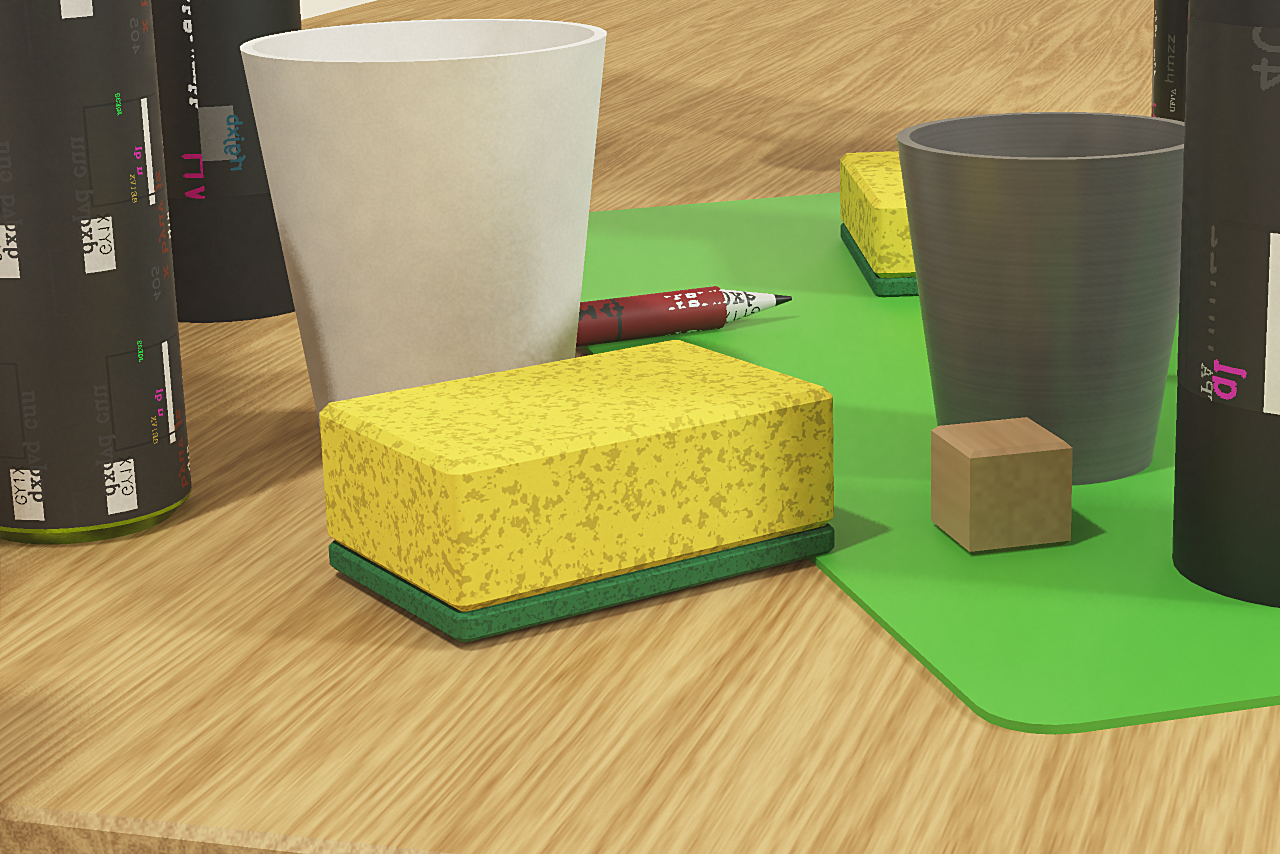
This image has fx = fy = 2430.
What's the length of the vector from the sponge at (576, 484) to the point at (984, 346)?
A: 6 centimetres
B: 3 centimetres
C: 12 centimetres
C
From the camera's point of view, is the cube at (1001, 485) more than 100 centimetres away?
A: No
B: Yes
A
How much extra distance from the camera does the point at (162, 31) have compared with the sponge at (576, 484)?
A: 18 centimetres
B: 39 centimetres
C: 26 centimetres
C
Depth estimate for the cup at (1050, 273), please.
A: 29 centimetres
B: 55 centimetres
B
Let me know how far beyond the point at (769, 750) the point at (984, 346) sits along the viewing direction.
A: 1 centimetre
B: 3 centimetres
C: 6 centimetres
D: 13 centimetres
D
please estimate depth for the point at (1209, 68)
A: 47 centimetres
B: 90 centimetres
C: 13 centimetres
D: 25 centimetres
A
Does the point at (338, 633) lie beyond 100 centimetres of the camera?
A: No
B: Yes
A
Estimate how far from the lens the point at (822, 432) is.
A: 16 centimetres
B: 29 centimetres
C: 52 centimetres
D: 94 centimetres
C
